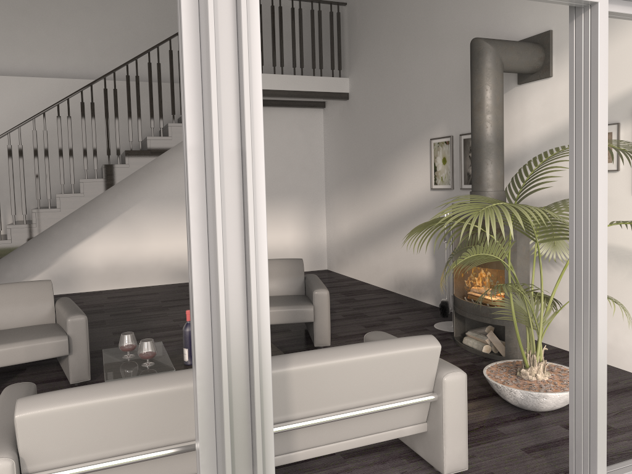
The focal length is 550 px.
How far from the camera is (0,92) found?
7285 millimetres

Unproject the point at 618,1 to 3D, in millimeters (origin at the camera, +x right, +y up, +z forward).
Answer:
(1314, 932, 2379)

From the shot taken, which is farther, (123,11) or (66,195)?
(123,11)

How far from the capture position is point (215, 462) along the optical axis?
1.79 metres

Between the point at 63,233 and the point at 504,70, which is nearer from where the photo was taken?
the point at 504,70

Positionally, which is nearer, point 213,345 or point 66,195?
point 213,345

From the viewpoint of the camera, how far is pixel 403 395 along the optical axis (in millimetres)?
2612

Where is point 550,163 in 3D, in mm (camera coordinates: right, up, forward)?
(1359, 302, 3173)

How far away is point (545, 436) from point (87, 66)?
819 centimetres

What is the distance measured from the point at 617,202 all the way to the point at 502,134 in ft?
3.30

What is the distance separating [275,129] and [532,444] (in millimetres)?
6595

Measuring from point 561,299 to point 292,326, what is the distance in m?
2.55

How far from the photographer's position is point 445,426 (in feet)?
8.60

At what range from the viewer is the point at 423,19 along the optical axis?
6.26 meters

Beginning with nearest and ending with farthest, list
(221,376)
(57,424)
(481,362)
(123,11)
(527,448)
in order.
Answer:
(221,376)
(57,424)
(527,448)
(481,362)
(123,11)

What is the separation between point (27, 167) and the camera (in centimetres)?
745

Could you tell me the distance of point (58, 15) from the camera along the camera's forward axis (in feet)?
27.6

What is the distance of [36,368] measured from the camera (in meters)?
4.51

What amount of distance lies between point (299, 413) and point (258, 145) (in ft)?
4.26

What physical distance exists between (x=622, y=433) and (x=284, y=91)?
596 cm

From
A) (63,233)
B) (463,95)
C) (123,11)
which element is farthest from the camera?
(123,11)

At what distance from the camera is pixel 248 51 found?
164 centimetres

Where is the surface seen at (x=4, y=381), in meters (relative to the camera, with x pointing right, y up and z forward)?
(-2.40, -1.28, 4.21)
